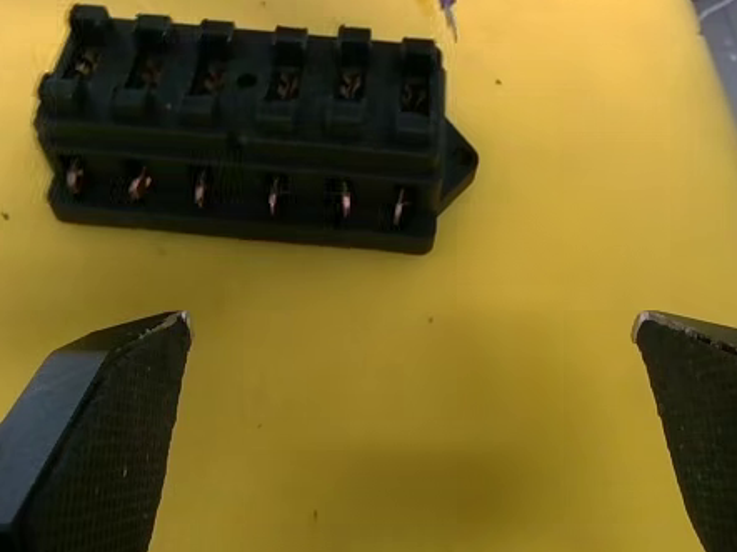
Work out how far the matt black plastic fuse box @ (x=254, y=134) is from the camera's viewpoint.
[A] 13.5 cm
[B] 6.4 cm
A
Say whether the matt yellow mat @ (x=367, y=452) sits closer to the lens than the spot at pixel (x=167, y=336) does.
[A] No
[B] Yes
A
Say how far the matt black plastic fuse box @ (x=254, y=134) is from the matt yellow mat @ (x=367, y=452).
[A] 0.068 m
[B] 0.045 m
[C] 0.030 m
A
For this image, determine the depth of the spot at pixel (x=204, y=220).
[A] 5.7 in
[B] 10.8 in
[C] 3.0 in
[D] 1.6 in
A
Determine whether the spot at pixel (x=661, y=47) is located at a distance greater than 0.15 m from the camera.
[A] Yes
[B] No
A
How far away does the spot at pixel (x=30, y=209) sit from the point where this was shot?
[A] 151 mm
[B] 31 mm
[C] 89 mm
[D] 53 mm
A
